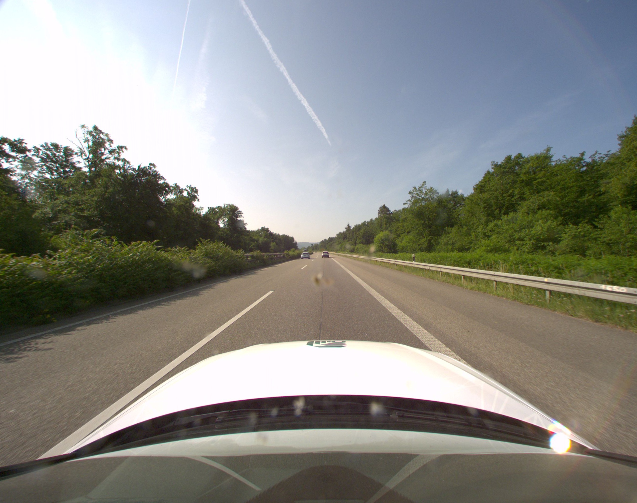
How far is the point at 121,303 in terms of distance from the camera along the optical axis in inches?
300

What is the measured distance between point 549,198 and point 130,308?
39772mm

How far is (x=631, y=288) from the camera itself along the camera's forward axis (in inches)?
184

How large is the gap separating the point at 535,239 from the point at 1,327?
111 ft

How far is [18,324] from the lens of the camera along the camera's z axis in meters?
5.05

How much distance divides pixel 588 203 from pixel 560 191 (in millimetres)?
3280

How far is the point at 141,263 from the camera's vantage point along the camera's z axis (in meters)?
8.73

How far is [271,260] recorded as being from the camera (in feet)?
101

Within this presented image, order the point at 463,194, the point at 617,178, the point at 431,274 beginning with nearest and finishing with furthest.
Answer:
the point at 431,274 → the point at 617,178 → the point at 463,194

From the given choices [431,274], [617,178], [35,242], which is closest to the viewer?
[431,274]

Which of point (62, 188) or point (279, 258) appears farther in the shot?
point (62, 188)

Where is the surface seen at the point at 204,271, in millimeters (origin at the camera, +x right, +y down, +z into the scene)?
(-6335, 1105, 12702)

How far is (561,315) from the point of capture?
547 centimetres

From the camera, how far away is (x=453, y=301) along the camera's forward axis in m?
7.14

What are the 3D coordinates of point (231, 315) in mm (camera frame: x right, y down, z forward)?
(-2232, 1580, 5827)

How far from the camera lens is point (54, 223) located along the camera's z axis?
1633 inches

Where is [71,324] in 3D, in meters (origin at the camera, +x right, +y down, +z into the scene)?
(-5.59, 1.63, 5.29)

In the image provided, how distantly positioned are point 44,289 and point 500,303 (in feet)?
38.3

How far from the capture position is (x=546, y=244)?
22.9 metres

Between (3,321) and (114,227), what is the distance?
1699 inches

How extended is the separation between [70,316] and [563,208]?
43231 millimetres

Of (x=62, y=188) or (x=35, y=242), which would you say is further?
(x=62, y=188)

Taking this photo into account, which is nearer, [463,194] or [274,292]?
[274,292]
